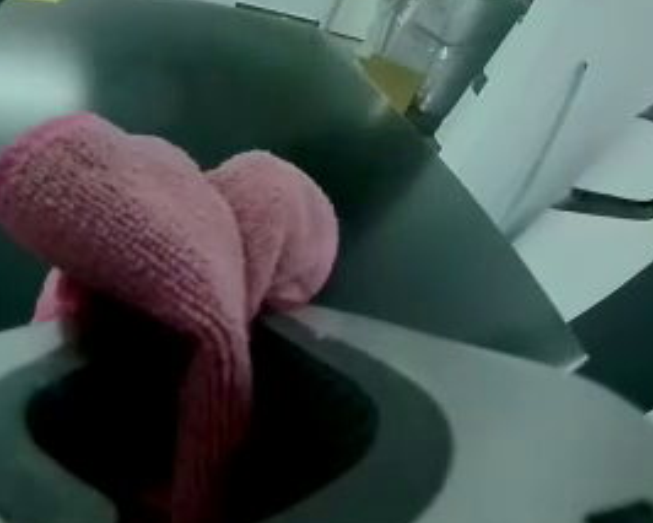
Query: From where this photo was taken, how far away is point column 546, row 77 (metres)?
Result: About 1.004 m
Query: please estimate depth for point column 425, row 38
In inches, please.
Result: About 86.0 in
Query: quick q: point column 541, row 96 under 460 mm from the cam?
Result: No
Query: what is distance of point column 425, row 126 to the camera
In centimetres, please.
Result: About 238.7 cm
